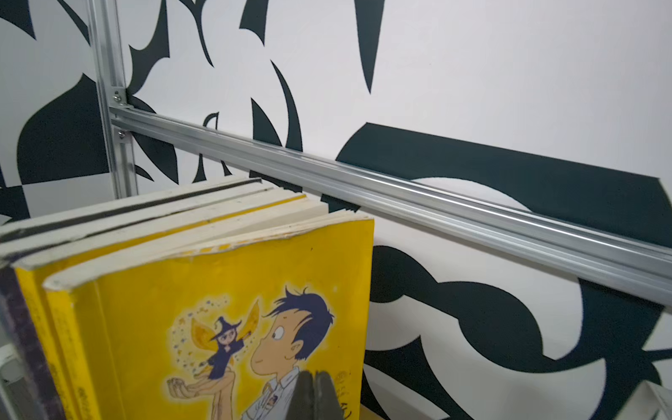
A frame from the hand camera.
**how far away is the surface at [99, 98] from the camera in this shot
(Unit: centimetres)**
48.9

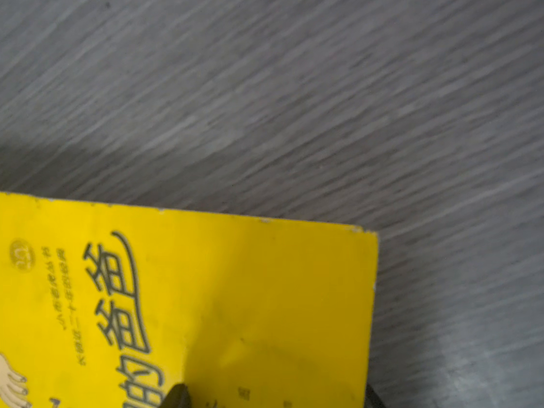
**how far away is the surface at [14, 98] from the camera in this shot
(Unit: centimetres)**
11.1

